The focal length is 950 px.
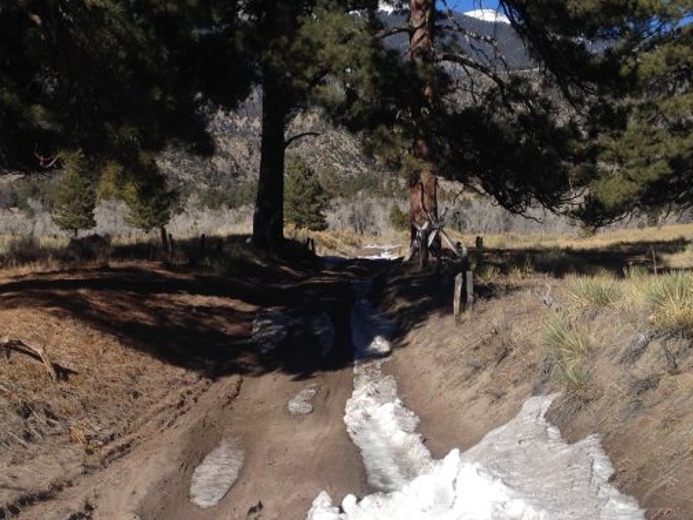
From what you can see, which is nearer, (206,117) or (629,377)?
(629,377)

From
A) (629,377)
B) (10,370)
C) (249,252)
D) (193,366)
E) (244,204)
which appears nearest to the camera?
(629,377)

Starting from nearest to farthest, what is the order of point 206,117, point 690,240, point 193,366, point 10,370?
1. point 10,370
2. point 193,366
3. point 206,117
4. point 690,240

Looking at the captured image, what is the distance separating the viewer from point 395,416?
1096 cm

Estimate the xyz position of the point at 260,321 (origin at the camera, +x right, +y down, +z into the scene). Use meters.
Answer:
(-1.54, 1.10, 16.94)

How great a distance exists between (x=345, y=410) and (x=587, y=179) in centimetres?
1177

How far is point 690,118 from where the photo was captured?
28390 millimetres

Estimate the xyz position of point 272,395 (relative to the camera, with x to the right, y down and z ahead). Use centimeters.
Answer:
(-96, 177, 1225)

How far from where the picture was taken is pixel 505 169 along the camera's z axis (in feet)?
68.4

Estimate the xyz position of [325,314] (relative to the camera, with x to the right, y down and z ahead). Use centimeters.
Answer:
(-40, 102, 1757)

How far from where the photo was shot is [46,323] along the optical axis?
1256cm

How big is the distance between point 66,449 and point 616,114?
51.9 ft

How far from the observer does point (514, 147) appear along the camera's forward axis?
67.7 ft

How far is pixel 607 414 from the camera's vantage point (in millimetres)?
8214

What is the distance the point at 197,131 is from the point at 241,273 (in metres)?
6.94

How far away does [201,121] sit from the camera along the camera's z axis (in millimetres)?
16604

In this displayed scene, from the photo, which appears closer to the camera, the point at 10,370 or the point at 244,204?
the point at 10,370

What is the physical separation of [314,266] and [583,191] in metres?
7.40

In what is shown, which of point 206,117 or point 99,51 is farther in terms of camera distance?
point 206,117

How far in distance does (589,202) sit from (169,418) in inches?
601

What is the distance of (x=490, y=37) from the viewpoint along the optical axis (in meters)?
22.9

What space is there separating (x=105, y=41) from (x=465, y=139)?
36.3 feet

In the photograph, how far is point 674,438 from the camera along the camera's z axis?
7.09 metres
